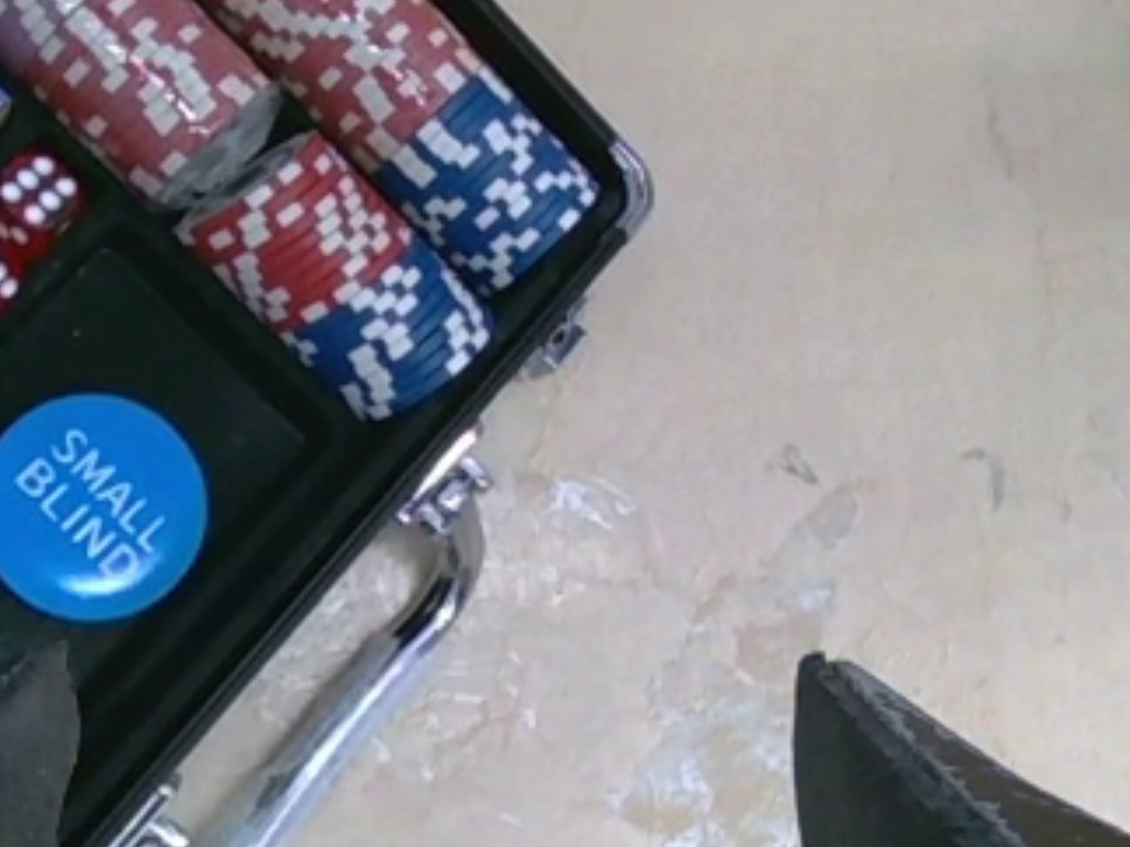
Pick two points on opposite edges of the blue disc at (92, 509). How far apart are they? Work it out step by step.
Physical size ≈ 4.9 cm
Edges: (92, 397), (92, 621)
Size in pixels = 621 - 397 = 224 px
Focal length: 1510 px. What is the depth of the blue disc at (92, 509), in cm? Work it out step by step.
Depth = focal length × physical size / size in pixels = 1510 × 4.9 / 224 = 33.0 cm
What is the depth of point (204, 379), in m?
0.349
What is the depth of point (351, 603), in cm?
36.4
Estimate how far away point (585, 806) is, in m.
0.384
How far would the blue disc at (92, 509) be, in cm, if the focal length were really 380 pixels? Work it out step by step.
Depth = focal length × physical size / size in pixels = 380 × 4.9 / 224 = 8.3 cm
